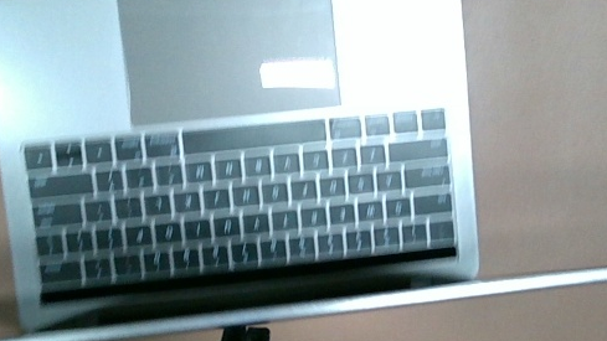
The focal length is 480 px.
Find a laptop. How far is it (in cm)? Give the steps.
Location: (250, 144)
Opposite edges: (0, 168), (469, 130)
Apparent size = √((469 − 0)² + (168 − 130)²) = 471 px
Real size ≈ 30.5 cm
Distance from the camera = focal length × real size / apparent size = 480 × 30.5 / 471 = 31.1 cm
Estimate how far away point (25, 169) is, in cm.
30.3
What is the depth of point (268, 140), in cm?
31.1
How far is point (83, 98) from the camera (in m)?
0.302
